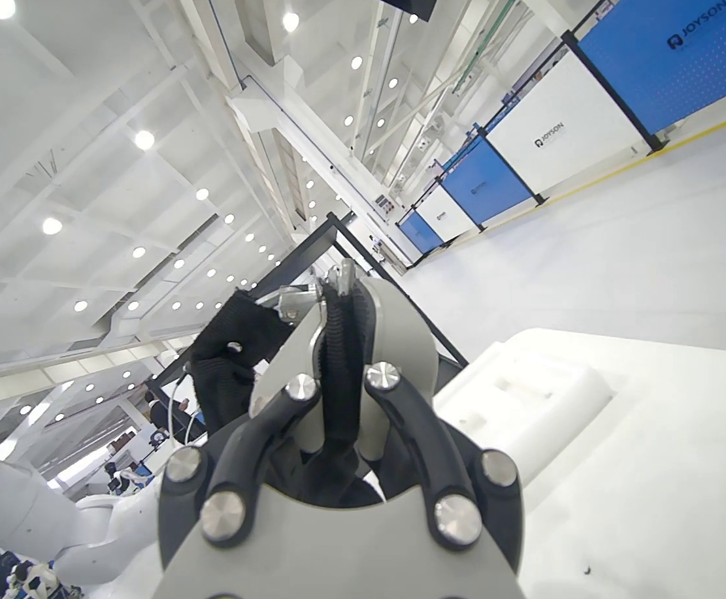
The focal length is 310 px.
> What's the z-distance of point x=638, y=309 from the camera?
1353 millimeters
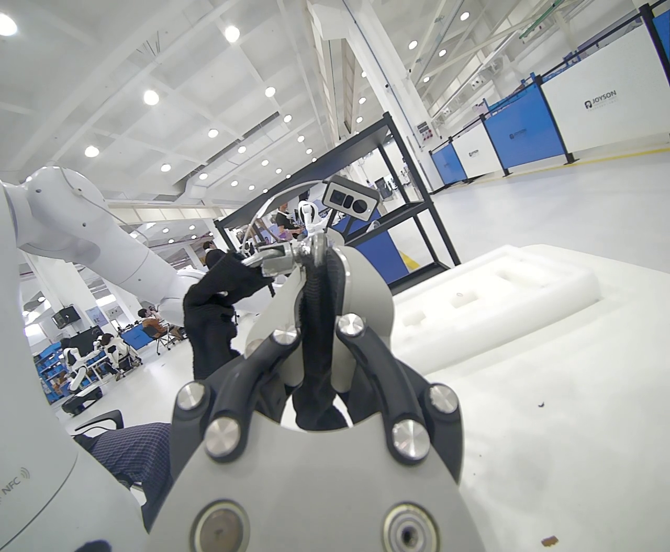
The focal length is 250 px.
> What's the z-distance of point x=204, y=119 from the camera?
4746 millimeters
